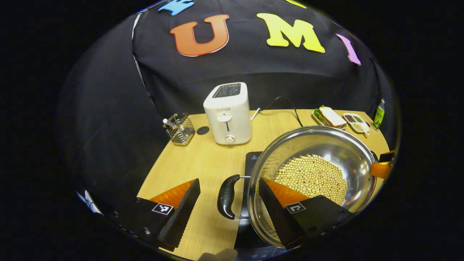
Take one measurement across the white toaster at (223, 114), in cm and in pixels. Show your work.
Real size ~ 10.8 cm
Edge pixels: (207, 117), (249, 111)
Apparent size = sqrt((249 - 207)**2 + (117 - 111)**2) = 42 px
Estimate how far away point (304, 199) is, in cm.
7.4
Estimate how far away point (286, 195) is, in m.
0.09
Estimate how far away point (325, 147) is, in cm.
19.1
